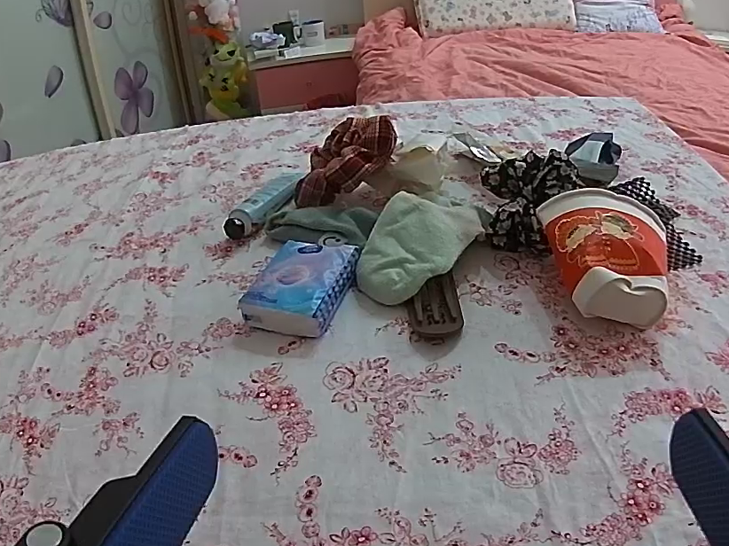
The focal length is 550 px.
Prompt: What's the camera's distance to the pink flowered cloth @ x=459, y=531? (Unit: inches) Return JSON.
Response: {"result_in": 8.4}

